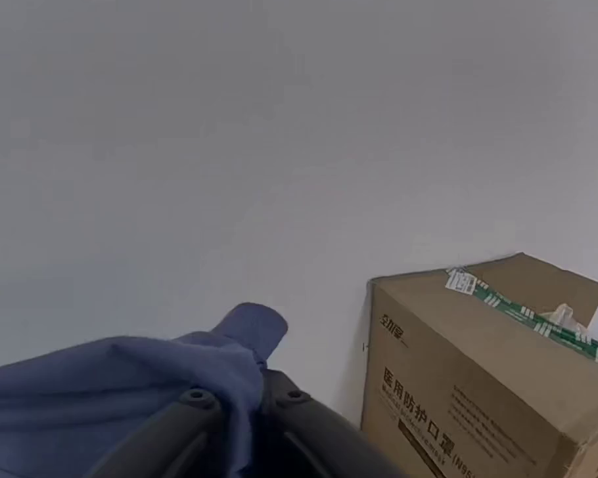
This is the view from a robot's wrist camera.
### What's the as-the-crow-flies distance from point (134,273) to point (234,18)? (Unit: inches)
22 in

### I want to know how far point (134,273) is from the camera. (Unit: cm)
71 cm

